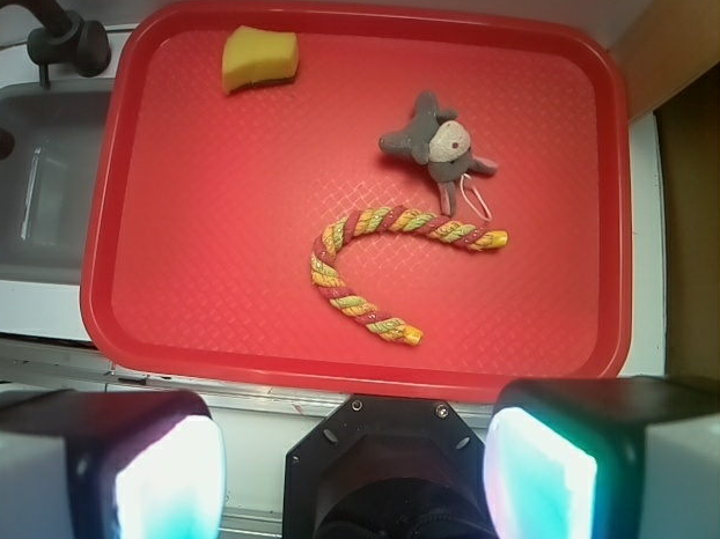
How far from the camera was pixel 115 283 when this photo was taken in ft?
0.972

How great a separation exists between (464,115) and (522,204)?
85 mm

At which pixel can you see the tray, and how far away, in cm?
[219, 320], 29.3 cm

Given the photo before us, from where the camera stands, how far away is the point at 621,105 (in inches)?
11.83

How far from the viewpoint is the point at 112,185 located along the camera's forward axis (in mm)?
296

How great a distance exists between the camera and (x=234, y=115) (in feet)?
1.018

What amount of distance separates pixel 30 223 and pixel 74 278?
0.077 meters

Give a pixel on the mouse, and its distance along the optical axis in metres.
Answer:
(438, 147), 0.278 metres

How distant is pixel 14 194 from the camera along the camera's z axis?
0.329 meters

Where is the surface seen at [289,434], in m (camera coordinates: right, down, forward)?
(-0.055, 0.130, 0.294)

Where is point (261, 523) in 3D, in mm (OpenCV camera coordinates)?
(-78, 201, 285)

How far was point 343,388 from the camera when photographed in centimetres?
27.9

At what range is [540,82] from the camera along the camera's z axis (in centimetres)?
31.4

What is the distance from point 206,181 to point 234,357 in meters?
0.144

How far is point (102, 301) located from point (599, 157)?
1.379 ft

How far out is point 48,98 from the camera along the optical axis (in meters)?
0.335
